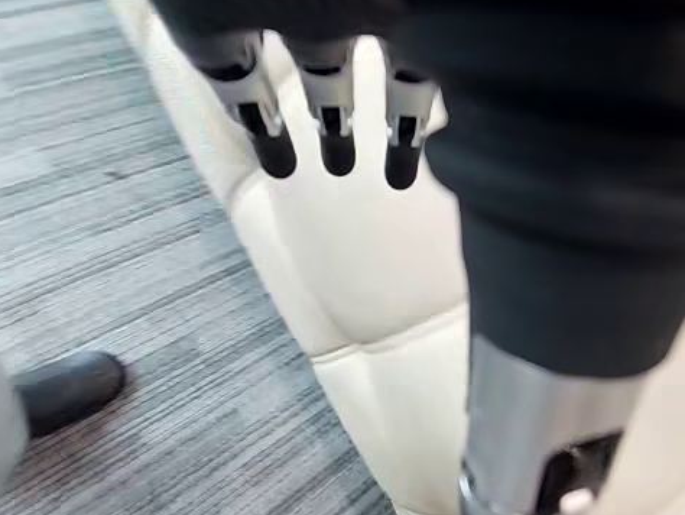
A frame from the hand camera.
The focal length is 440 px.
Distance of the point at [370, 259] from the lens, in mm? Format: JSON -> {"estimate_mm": 299}
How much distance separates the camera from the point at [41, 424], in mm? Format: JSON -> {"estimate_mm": 476}
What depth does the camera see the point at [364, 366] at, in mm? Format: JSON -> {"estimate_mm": 355}
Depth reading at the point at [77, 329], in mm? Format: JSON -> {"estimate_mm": 540}
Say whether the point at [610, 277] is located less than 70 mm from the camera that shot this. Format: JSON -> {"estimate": true}
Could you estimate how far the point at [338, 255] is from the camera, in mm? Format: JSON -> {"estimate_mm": 318}
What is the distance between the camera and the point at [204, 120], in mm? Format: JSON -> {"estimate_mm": 436}
